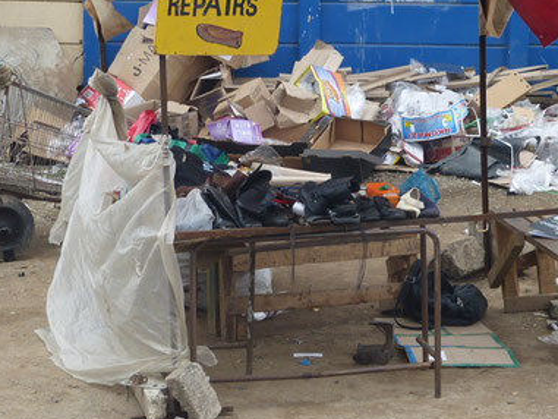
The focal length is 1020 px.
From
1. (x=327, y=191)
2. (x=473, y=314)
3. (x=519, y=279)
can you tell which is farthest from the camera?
(x=519, y=279)

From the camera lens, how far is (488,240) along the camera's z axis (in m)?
6.60

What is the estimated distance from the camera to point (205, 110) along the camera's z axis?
10155 mm

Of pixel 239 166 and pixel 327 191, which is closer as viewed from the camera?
pixel 327 191

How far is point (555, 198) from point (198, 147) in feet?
12.6

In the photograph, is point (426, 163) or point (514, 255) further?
point (426, 163)

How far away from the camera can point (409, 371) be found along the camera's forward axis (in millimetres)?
5217

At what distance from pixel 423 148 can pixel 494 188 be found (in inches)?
38.4

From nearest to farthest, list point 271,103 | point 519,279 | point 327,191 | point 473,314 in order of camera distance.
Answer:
point 327,191 → point 473,314 → point 519,279 → point 271,103

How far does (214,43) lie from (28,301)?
249cm

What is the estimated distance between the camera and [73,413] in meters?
4.63

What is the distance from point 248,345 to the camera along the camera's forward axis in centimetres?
496

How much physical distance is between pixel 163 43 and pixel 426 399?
6.71 ft

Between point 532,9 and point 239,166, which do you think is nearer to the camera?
point 532,9

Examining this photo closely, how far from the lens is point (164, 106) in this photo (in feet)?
15.8

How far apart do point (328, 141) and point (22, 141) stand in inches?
143

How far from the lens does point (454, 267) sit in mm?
6537

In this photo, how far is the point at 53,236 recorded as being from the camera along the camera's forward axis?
226 inches

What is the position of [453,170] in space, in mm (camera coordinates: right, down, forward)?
(1682, -374, 9827)

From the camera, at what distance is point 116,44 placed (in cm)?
1113

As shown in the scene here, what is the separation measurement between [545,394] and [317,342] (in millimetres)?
1359

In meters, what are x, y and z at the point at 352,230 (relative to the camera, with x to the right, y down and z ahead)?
(0.34, 0.10, 4.76)

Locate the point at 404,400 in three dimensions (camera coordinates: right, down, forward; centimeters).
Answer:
(59, 89, 480)
